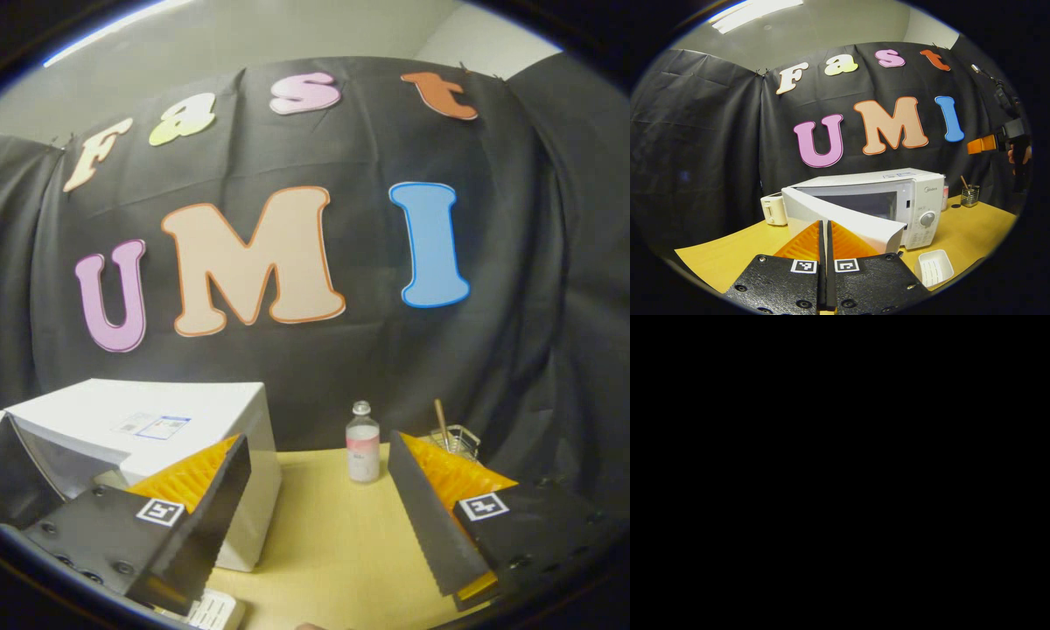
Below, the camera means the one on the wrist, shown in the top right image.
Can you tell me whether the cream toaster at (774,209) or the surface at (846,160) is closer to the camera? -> cream toaster at (774,209)
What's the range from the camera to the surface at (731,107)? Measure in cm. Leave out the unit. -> 62.3
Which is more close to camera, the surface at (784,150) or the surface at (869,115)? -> surface at (869,115)
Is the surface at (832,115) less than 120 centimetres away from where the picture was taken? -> Yep
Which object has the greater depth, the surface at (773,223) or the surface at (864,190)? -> surface at (773,223)
